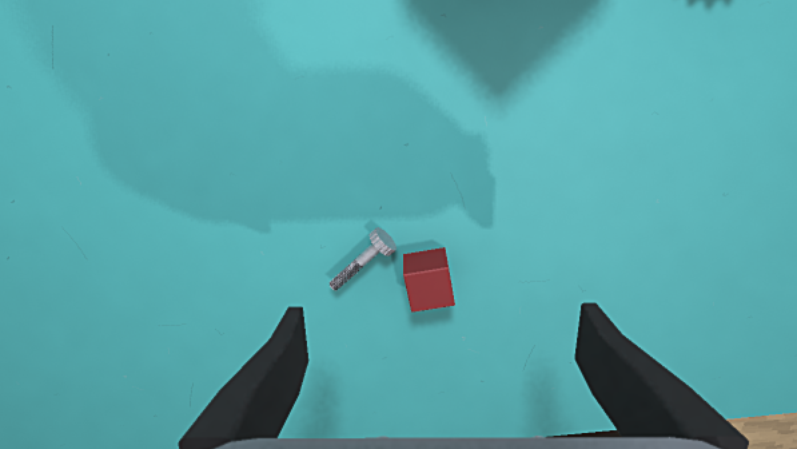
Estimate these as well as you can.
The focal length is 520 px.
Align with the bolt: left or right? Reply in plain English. From what I can see, left.
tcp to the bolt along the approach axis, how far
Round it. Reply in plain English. The bolt is 7 centimeters ahead.
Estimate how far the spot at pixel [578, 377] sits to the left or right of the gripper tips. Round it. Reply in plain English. I'd say 9 centimeters to the right.
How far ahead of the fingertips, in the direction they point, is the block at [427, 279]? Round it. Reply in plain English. 6 centimeters.
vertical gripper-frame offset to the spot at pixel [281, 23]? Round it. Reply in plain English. Should be 10 centimeters up.
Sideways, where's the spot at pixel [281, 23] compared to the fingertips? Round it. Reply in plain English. It comes to 7 centimeters to the left.
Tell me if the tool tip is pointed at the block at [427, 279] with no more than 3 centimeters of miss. yes
